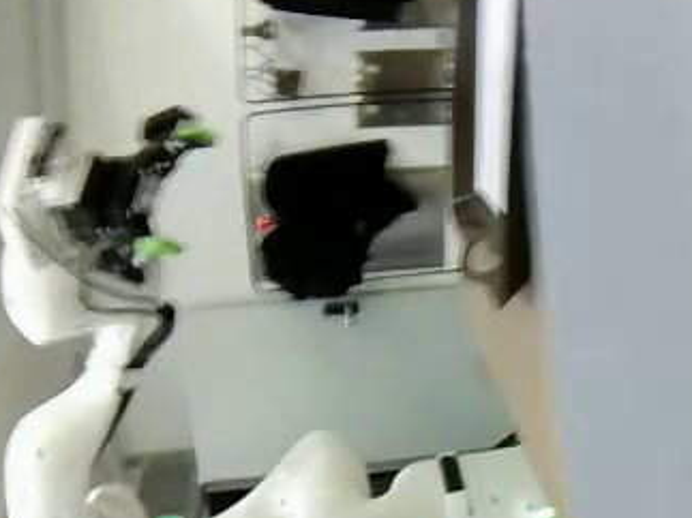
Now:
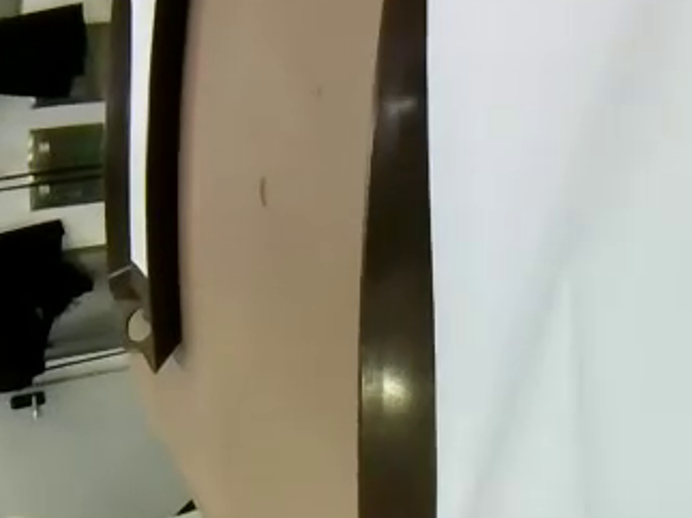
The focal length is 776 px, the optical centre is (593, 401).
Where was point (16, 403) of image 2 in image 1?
[328, 310]
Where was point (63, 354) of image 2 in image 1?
[382, 267]
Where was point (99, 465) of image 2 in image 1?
[408, 377]
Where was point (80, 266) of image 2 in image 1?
[404, 185]
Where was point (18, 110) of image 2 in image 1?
[343, 31]
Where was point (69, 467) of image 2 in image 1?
[377, 376]
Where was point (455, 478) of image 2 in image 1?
out of view
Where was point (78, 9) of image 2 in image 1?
out of view
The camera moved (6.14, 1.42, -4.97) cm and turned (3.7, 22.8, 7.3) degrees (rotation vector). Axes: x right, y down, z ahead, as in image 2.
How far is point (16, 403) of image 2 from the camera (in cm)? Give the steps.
Same point in image 1: (328, 310)
Lens distortion: too large to triangulate
Depth ≈ 368.2 cm
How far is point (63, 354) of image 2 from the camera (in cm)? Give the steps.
Same point in image 1: (382, 267)
Lens distortion: too large to triangulate
Depth ≈ 390.6 cm
